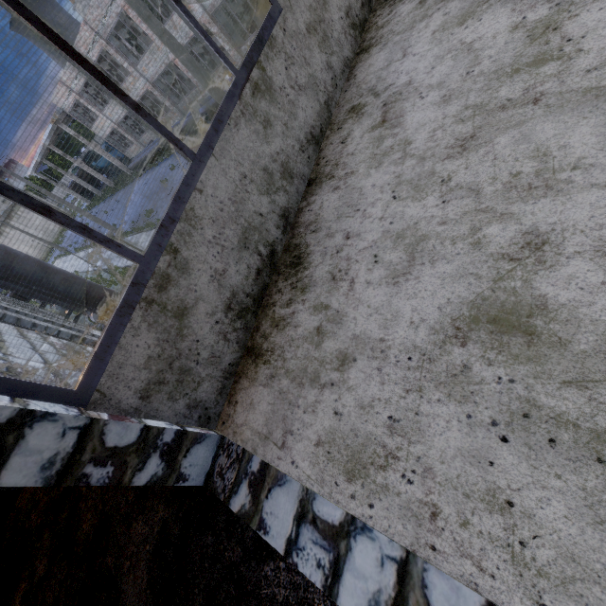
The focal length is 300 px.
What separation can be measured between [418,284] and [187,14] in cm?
205

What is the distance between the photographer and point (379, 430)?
136 cm

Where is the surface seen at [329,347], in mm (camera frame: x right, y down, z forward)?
(153, 255, 1715)

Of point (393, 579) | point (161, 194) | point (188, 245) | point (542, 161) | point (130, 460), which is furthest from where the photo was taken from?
point (161, 194)

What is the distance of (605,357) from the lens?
999mm

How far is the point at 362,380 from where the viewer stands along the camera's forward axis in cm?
151

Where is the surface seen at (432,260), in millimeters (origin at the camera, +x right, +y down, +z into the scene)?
(657, -214, 1539)

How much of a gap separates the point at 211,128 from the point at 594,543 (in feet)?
8.22

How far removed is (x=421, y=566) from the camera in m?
1.06

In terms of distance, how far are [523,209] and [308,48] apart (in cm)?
226

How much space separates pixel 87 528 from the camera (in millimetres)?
2479

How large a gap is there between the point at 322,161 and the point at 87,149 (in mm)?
88754

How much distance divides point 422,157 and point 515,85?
558 millimetres

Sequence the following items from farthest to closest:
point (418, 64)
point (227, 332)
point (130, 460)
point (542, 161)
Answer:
point (418, 64) → point (227, 332) → point (130, 460) → point (542, 161)

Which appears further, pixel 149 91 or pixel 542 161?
pixel 149 91

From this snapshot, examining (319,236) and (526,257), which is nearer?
(526,257)

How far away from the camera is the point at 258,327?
7.20ft

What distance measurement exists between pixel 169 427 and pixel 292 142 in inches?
87.2

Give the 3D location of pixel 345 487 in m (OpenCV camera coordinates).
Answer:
(0.19, 0.82, 1.35)

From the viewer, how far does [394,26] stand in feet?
9.02

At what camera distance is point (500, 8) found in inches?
78.1

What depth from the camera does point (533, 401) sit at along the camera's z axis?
1065mm

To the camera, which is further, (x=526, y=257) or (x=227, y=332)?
(x=227, y=332)
